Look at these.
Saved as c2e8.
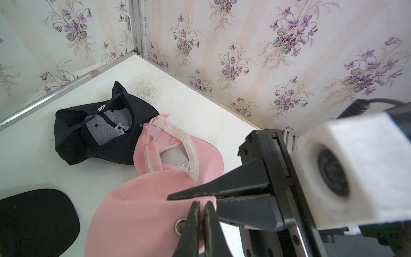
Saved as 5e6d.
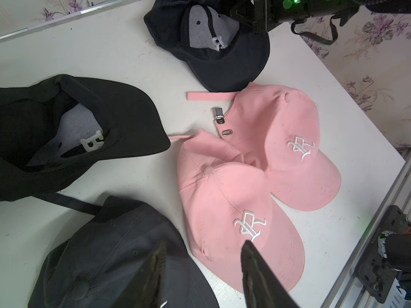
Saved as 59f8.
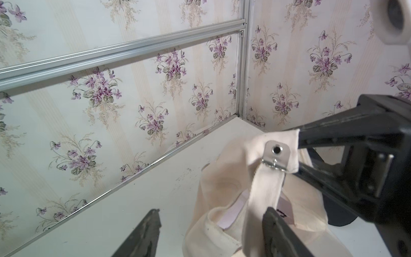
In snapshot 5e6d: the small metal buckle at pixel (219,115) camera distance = 362 mm
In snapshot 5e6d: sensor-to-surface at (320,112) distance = 446 mm
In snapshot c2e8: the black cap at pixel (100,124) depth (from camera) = 393 mm
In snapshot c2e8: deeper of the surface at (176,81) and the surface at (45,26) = the surface at (176,81)
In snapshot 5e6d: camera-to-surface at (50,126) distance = 267 mm
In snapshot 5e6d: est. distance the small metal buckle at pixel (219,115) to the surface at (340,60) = 466 mm
